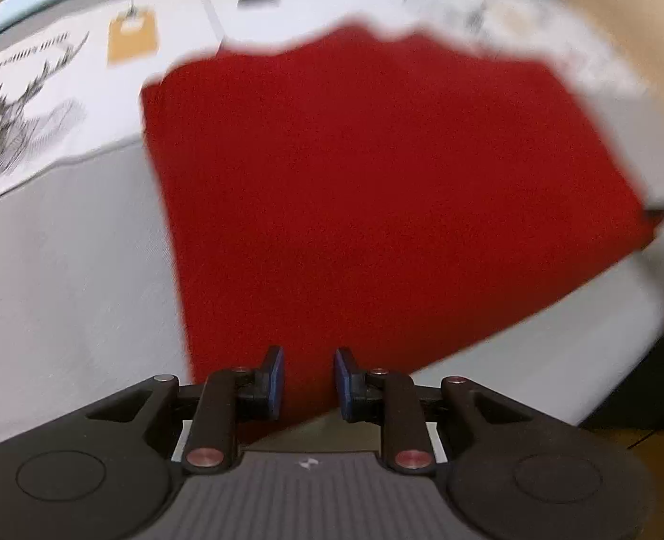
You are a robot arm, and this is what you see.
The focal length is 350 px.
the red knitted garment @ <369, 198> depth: 20.9 cm.
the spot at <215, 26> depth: 29.7 cm.
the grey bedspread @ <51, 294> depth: 18.5 cm.
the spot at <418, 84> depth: 25.6 cm.
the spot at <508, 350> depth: 22.4 cm.
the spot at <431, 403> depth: 9.4 cm.
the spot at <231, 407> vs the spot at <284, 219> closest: The spot at <231, 407>.
